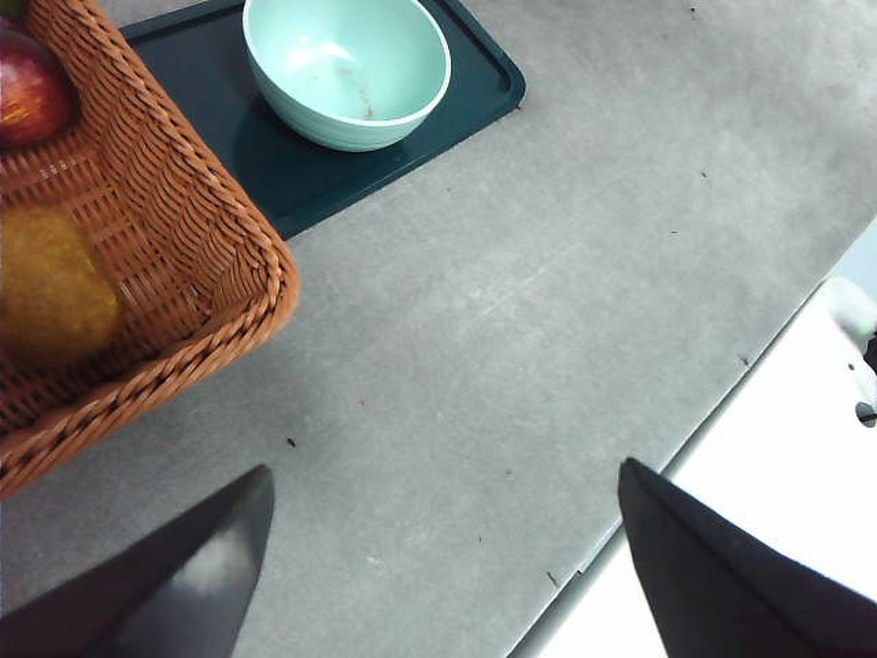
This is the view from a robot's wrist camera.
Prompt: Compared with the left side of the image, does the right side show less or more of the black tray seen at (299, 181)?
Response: less

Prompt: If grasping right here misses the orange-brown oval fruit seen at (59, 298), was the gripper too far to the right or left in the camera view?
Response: right

